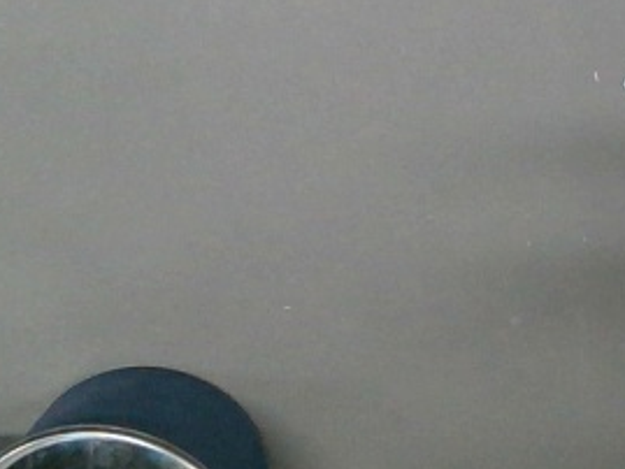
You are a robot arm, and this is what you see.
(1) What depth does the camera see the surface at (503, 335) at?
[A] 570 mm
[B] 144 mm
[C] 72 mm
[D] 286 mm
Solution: [A]
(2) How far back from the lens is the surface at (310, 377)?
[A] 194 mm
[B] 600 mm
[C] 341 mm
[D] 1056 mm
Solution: [B]
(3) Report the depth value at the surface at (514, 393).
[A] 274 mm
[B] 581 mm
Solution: [B]
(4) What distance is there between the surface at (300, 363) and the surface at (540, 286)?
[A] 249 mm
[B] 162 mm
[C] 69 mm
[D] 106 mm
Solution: [B]
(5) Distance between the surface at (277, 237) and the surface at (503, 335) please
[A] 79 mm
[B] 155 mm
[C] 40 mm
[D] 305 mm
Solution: [B]
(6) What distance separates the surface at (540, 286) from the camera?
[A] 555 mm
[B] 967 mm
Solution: [A]
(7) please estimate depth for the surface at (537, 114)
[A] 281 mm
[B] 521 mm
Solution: [B]
